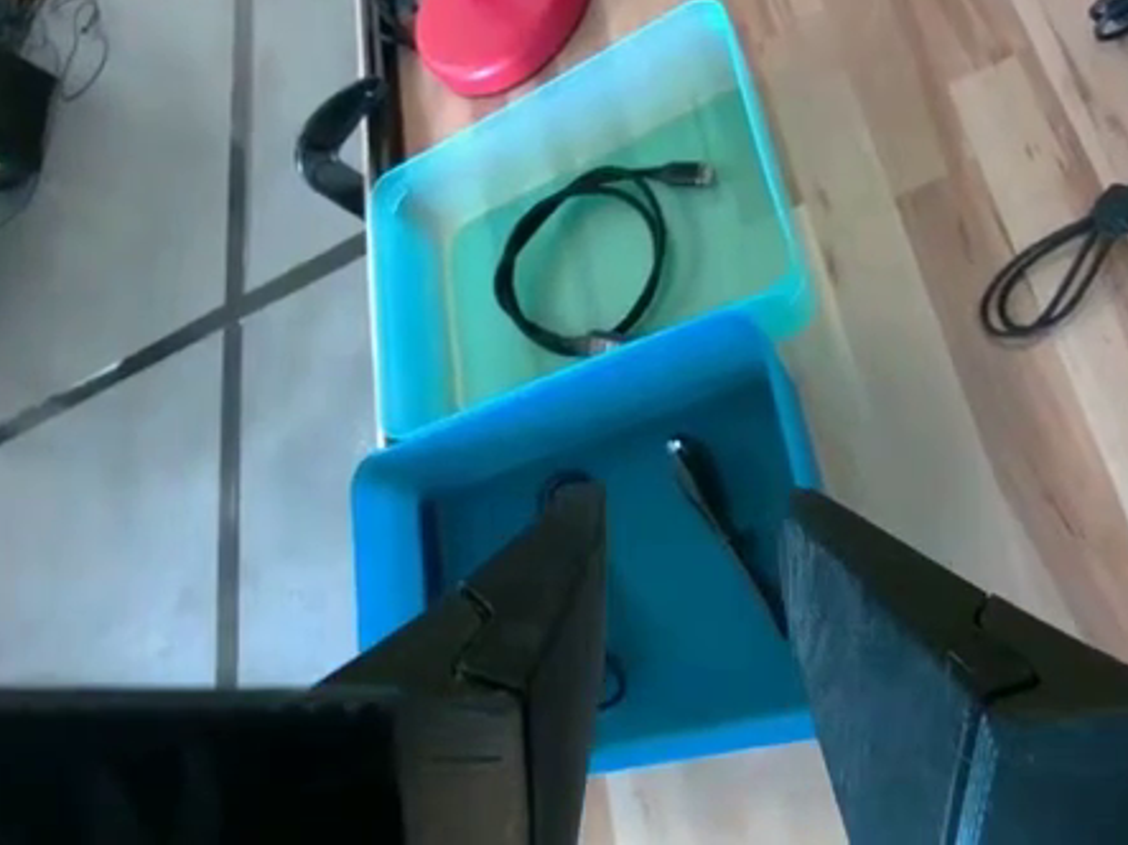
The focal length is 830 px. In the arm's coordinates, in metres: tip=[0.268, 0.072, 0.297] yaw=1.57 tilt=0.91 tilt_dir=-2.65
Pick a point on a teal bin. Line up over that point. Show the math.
Teal bin: at (658, 105)
Spot straight below the gripper: (1031, 688)
Offset right in the image ≈ -0.143 m
Offset up in the image ≈ 0.347 m
Image right, in the arm's axes = (cos(yaw), sin(yaw)) = (cos(1.57), sin(1.57)) = (0.001, 1.000)
Image up, in the arm's axes = (-sin(yaw), cos(yaw)) = (-1.000, 0.001)
Move = offset right · image right + offset up · image up = -0.143 · (0.001, 1.000) + 0.347 · (-1.000, 0.001) = (-0.347, -0.143) m
Target = tip + move = (0.268, 0.072) + (-0.347, -0.143) = (-0.079, -0.071) m
Distance to move = √((-0.347)² + (-0.143)²) = 0.375 m
Lined up to begin with (within 0.02 m)? 0.375 ≥ 0.02, so no
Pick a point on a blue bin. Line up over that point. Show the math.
Blue bin: at (696, 383)
Spot straight below the gripper: (1031, 688)
Offset right in the image ≈ -0.129 m
Offset up in the image ≈ 0.156 m
Image right, in the arm's axes = (cos(yaw), sin(yaw)) = (cos(1.57), sin(1.57)) = (0.001, 1.000)
Image up, in the arm's axes = (-sin(yaw), cos(yaw)) = (-1.000, 0.001)
Move = offset right · image right + offset up · image up = -0.129 · (0.001, 1.000) + 0.156 · (-1.000, 0.001) = (-0.156, -0.129) m
Target = tip + move = (0.268, 0.072) + (-0.156, -0.129) = (0.112, -0.057) m
Distance to move = √((-0.156)² + (-0.129)²) = 0.202 m
Lined up to begin with (within 0.02 m)? 0.202 ≥ 0.02, so no
